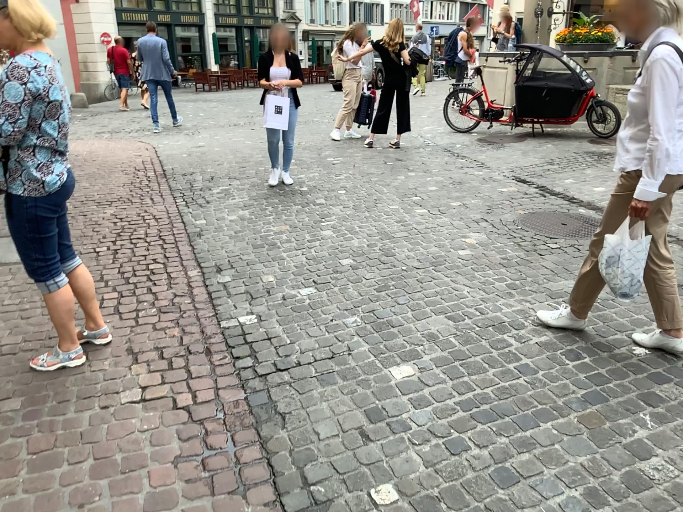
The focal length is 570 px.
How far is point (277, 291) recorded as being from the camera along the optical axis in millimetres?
3494

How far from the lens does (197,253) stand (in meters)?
4.19

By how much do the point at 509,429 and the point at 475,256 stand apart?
1.82 metres

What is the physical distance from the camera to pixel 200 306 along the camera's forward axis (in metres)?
3.34

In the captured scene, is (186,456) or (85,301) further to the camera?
(85,301)

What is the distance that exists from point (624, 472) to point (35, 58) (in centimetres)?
267

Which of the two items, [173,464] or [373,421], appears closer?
[173,464]

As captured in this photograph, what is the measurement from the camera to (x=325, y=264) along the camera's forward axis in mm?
3836

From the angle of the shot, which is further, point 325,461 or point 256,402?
point 256,402

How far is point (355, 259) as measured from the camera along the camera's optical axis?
389 cm

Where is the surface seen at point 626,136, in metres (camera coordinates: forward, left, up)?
(2.41, -1.24, 0.51)

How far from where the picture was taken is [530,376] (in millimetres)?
2482

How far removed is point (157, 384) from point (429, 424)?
1.23m

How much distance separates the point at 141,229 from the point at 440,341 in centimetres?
297

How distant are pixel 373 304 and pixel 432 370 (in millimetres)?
739

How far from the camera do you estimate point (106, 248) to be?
14.3ft

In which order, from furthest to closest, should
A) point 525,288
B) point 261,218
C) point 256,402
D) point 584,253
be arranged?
point 261,218 > point 584,253 > point 525,288 > point 256,402

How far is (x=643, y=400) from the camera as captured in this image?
2.29 metres

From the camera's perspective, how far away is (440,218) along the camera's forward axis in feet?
15.3

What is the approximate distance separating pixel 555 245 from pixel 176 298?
2610 millimetres

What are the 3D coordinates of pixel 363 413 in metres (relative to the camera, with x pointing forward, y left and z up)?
(2.33, -0.11, -0.65)

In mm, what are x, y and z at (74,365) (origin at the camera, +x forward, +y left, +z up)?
(2664, 1225, -512)

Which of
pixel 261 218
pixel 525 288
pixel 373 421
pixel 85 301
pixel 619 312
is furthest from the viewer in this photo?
pixel 261 218
